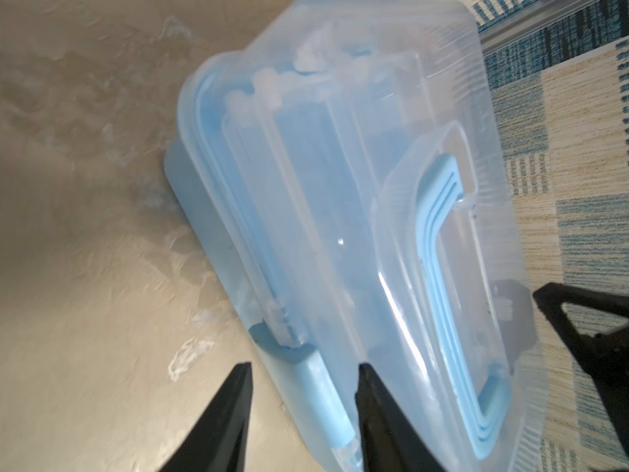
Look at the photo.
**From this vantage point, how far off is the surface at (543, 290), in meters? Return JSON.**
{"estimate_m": 0.17}

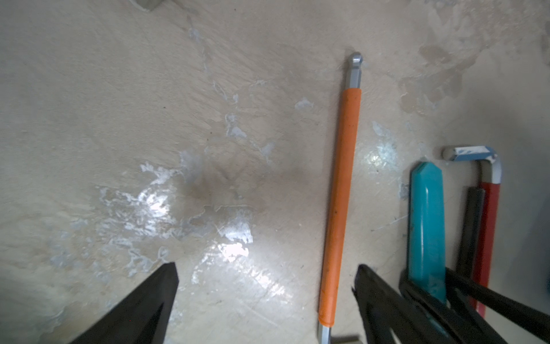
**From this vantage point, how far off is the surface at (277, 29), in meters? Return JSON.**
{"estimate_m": 0.12}

